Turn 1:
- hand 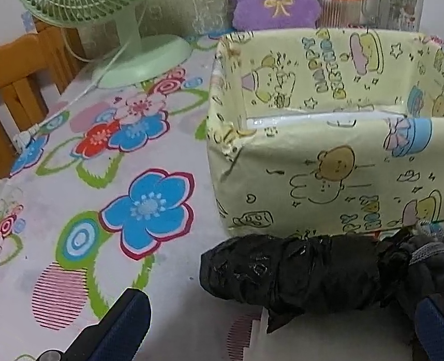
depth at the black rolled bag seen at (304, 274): 14.5 cm.
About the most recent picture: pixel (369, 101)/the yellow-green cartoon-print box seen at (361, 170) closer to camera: The yellow-green cartoon-print box seen at (361, 170).
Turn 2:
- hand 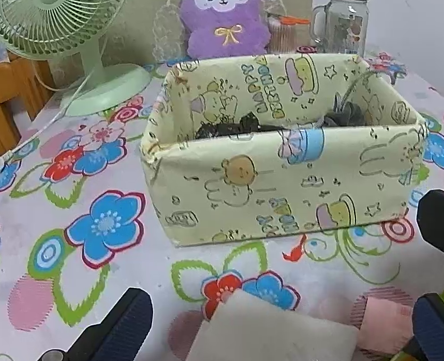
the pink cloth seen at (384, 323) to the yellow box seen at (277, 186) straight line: 11.7 cm.
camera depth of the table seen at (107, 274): 24.3 cm.
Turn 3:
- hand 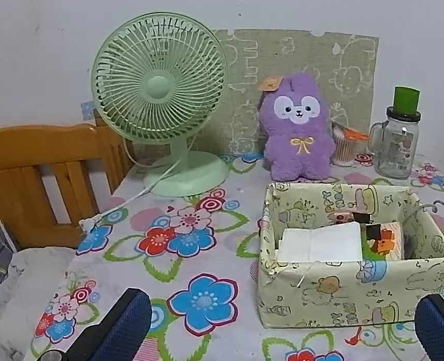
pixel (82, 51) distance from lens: 64.8 cm.
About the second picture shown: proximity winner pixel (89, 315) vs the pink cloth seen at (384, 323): The pink cloth seen at (384, 323).
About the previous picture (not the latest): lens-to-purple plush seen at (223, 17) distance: 46.8 cm.
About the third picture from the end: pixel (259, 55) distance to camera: 26.7 cm.
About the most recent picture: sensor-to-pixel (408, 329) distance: 27.9 cm.
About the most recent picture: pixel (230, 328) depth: 32.0 cm.
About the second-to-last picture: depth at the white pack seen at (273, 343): 16.5 cm.
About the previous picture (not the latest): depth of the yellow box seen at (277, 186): 20.4 cm.
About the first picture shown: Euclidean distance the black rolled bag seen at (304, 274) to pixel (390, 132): 8.3 cm.
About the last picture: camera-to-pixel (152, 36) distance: 42.6 cm.
